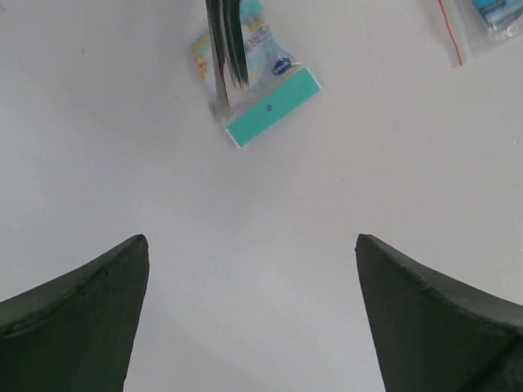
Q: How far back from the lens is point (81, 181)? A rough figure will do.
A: I'd say 16 inches.
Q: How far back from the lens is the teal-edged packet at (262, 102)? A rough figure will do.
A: I'd say 12 inches.
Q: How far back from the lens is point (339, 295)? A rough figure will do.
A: I'd say 12 inches.
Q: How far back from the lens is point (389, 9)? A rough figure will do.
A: I'd say 10 inches.
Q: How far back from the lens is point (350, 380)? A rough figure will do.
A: I'd say 12 inches.
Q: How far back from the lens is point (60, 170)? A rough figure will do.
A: I'd say 16 inches.
